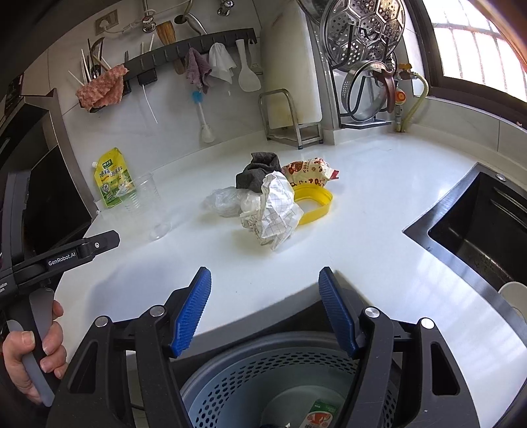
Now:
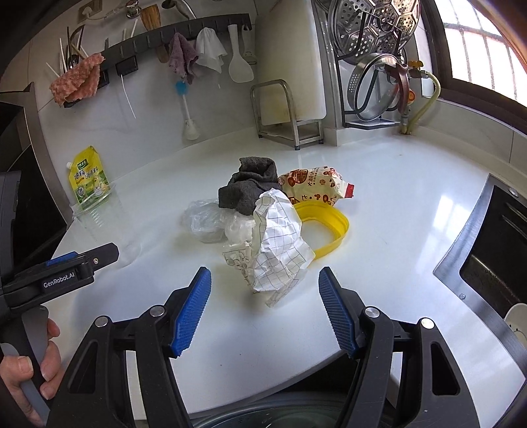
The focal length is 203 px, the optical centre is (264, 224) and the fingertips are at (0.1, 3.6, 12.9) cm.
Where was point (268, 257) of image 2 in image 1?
[270, 212]
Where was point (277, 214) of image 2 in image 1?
[277, 185]
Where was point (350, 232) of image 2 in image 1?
[335, 204]
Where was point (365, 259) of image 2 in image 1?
[345, 222]
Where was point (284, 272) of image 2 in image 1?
[282, 224]
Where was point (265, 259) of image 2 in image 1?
[269, 213]
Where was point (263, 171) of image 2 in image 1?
[269, 162]
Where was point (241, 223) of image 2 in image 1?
[253, 198]
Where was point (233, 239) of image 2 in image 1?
[247, 210]
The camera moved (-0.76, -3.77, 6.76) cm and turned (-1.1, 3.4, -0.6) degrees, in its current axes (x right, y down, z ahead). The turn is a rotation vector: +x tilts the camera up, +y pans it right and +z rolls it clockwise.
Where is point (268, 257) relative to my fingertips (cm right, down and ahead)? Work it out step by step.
Match in image 1: (270, 212)
Lens distortion: small
With the camera's turn undone = (270, 212) rotated by (1.1, -3.4, 0.6) degrees = (258, 208)
Shift in y = 208 - 257 = -49 px
Pixels from centre = 208 - 224 = -16 px
Depth = (focal length * move down - pixels from centre * move ahead) / shift = (203 * (-3.77) - (-16) * 6.76) / (-49) = (-765.31 - (-108.16)) / (-49) = -657.15 / (-49) = 13.4 cm
Right of the camera = (x - centre x) * depth / focal length = (268 - 264) * 13.4 / 203 = 0.3 cm
Down from the camera = (y - centre y) * depth / focal length = (257 - 224) * 13.4 / 203 = 2.2 cm
Offset = (right, down, depth) - fingertips = (0.3, 2.2, 13.4) - (0.1, 3.6, 12.9) = (0.2, -1.4, 0.5) cm
Would closing now pinch that exact spot? maybe
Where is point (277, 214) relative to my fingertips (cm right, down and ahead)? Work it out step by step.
Match in image 1: (277, 185)
Lens distortion: small
With the camera's turn undone = (277, 185) rotated by (1.1, -3.4, 0.6) degrees = (265, 181)
Shift in y = 181 - 214 = -33 px
Pixels from centre = 181 - 224 = -43 px
Depth = (focal length * move down - pixels from centre * move ahead) / shift = (203 * (-3.77) - (-43) * 6.76) / (-33) = (-765.31 - (-290.68)) / (-33) = -474.63 / (-33) = 14.4 cm
Right of the camera = (x - centre x) * depth / focal length = (277 - 264) * 14.4 / 203 = 0.9 cm
Down from the camera = (y - centre y) * depth / focal length = (214 - 224) * 14.4 / 203 = -0.7 cm
Offset = (right, down, depth) - fingertips = (0.9, -0.7, 14.4) - (0.1, 3.6, 12.9) = (0.8, -4.3, 1.5) cm
Would closing now pinch that exact spot? no
